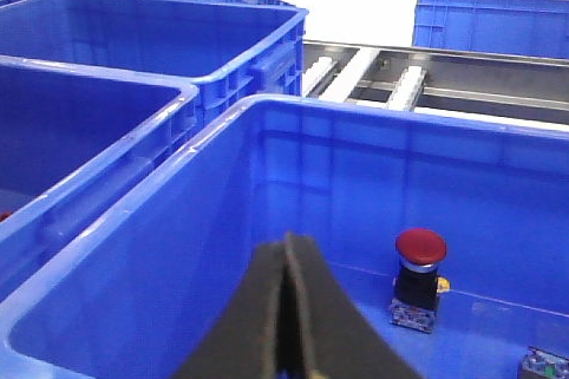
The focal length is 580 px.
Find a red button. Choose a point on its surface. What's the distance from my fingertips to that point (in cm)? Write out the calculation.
Where the fingertips would meet: pixel (285, 282), depth ~ 11.7 cm
Red button: pixel (419, 248), depth ~ 42.0 cm
Ahead = object depth - fingertip depth = 42.0 - 11.7 = 30.3 cm
Right of the fingertips ~ 9.9 cm
Down from the fingertips ~ 5.7 cm
Straight-line distance = sqrt(ahead**2 + right**2 + down**2) = sqrt(30.3**2 + 9.9**2 + 5.7**2) = 32.4 cm
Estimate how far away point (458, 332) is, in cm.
44.3
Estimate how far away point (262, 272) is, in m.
0.098
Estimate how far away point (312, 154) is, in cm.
47.7
